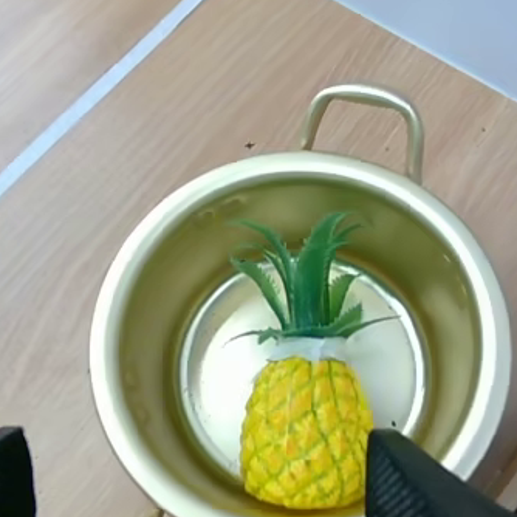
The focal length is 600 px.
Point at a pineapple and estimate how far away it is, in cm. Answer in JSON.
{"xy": [308, 424], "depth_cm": 23.5}
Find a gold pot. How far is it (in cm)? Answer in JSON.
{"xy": [171, 372], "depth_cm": 28.9}
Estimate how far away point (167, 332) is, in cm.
28.6
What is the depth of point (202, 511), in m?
0.212
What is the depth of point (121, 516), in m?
0.286
